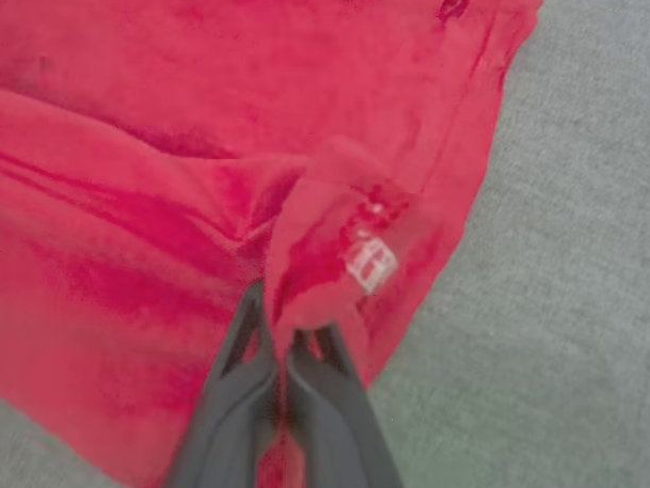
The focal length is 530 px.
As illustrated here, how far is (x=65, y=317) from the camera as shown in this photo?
15.1 centimetres

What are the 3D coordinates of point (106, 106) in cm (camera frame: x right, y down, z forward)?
(-8.1, -5.1, 18.5)

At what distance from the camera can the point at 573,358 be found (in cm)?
18.3

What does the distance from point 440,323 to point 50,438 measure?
0.132 meters

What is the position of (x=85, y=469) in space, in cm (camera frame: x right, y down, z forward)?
(-7.5, 7.1, 16.4)

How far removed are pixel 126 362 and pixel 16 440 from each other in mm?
53

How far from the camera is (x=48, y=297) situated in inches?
5.92

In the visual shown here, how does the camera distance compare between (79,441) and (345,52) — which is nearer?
(79,441)

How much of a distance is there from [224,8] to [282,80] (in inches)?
1.61

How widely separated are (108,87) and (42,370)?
0.339 ft

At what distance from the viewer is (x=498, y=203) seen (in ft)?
0.649

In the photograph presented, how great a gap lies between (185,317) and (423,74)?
0.412 ft

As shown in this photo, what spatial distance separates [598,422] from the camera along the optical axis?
17.8 centimetres

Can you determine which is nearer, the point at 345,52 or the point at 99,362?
the point at 99,362

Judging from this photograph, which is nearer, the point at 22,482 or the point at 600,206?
the point at 22,482

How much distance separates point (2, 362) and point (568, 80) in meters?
0.233

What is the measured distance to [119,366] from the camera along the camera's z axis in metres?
0.151

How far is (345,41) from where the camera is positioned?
0.663ft

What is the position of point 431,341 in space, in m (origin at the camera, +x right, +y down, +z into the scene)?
(0.034, 0.032, 0.181)

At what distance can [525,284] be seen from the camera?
0.620 feet

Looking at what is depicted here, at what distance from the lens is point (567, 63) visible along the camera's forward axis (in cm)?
22.2
